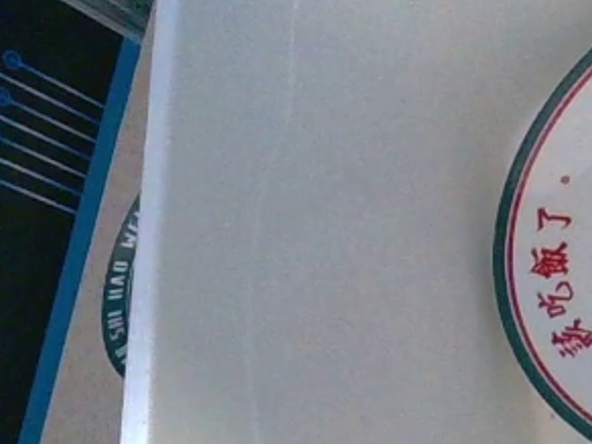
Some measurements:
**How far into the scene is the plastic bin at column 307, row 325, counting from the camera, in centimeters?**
approximately 22.2cm

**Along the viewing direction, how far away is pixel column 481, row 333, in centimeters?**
approximately 28.9cm

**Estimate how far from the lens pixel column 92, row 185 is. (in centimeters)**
approximately 73.3cm

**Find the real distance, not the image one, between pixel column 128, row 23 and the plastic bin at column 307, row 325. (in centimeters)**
approximately 62.4cm

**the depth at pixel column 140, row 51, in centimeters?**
approximately 73.1cm

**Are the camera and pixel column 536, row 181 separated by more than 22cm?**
yep

